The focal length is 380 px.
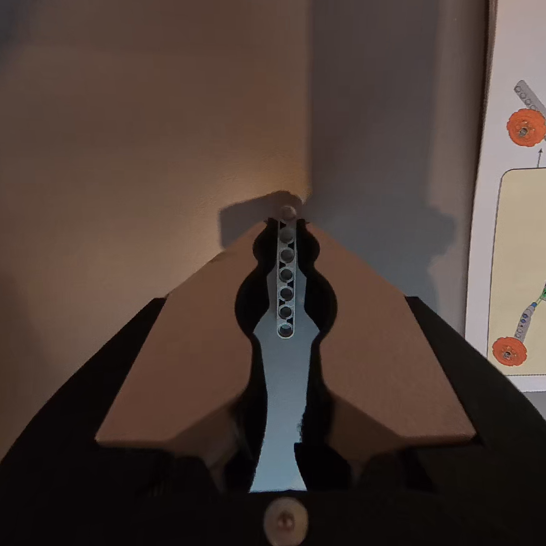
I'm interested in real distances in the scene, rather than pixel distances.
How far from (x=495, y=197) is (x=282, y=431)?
14.0 centimetres

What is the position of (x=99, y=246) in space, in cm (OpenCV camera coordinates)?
(-7.5, -1.2, 17.2)

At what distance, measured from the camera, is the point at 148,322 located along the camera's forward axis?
90mm

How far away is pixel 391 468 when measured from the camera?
0.06 meters

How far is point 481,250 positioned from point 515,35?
0.259 feet

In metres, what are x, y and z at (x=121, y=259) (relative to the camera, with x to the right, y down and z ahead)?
(-0.066, -0.007, 0.172)

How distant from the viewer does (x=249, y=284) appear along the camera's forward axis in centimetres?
10.1

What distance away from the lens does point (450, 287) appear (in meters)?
0.16

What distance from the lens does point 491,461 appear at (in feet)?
0.20

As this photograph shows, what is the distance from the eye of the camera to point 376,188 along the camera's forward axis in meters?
0.15

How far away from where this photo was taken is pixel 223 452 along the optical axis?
74mm

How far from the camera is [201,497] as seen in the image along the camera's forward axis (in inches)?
2.17

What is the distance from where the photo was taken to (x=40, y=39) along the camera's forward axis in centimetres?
15.2

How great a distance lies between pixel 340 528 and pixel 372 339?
1.55 inches

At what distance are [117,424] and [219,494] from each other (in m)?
0.02

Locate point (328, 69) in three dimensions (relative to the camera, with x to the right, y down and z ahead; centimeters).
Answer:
(2.2, -7.9, 14.4)
